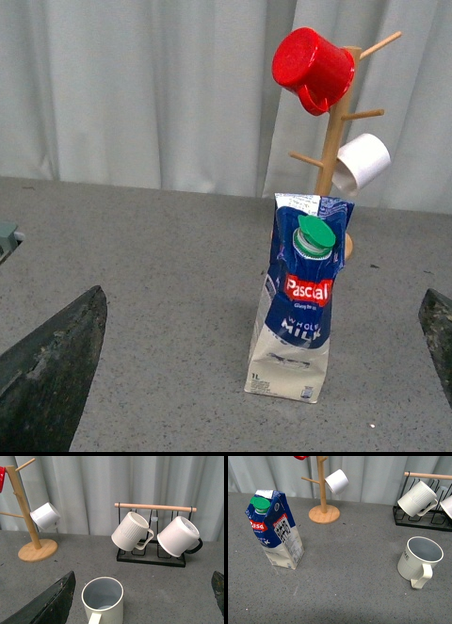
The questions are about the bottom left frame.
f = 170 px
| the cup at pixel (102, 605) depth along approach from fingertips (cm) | 19 |
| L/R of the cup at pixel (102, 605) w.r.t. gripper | left |
